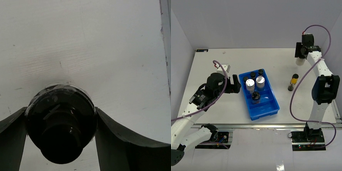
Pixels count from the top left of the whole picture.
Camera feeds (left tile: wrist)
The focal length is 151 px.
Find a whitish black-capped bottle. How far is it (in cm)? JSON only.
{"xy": [60, 122], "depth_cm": 10.0}
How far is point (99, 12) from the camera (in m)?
0.227
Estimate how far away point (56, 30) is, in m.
0.226
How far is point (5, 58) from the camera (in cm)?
22.7
